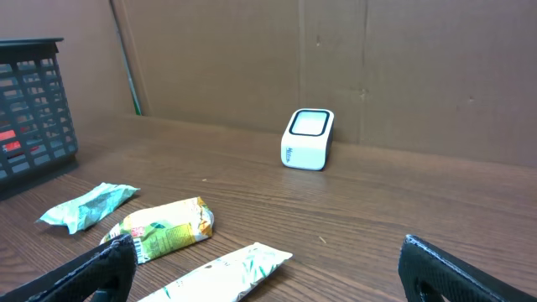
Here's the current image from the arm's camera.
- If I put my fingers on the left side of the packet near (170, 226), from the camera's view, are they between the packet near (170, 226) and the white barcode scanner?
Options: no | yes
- no
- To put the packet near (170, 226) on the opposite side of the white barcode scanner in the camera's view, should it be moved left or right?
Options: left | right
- right
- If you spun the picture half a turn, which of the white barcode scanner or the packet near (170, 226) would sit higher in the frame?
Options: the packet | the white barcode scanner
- the packet
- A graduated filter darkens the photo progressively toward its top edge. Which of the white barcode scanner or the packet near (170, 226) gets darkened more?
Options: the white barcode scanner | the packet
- the white barcode scanner
